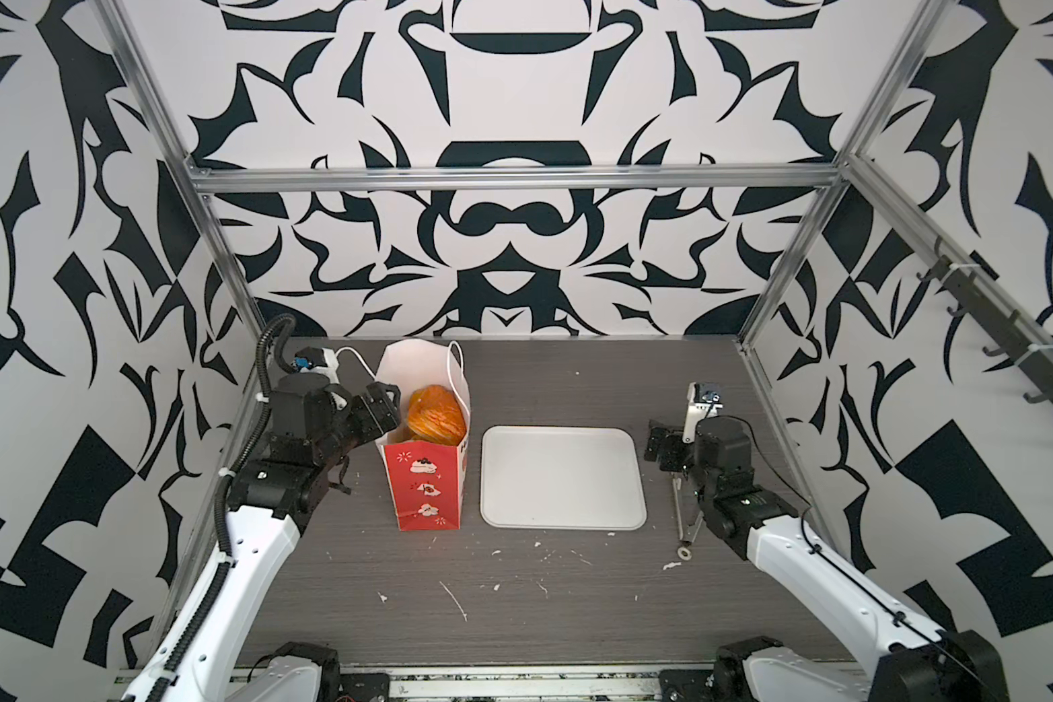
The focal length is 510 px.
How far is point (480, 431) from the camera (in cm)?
104.5
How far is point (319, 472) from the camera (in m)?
0.553
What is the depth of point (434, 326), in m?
1.247
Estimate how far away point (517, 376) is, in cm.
124.8
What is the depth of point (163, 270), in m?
0.910
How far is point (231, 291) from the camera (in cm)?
112.4
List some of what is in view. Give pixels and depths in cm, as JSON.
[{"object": "white plastic tray", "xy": [532, 477], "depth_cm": 98.5}]
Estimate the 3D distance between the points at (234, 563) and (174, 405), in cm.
60.3
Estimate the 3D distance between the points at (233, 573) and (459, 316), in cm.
86.0
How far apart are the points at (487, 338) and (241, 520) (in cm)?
86.1
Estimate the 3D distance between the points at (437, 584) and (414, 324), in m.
0.629
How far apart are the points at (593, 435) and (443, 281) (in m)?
0.473
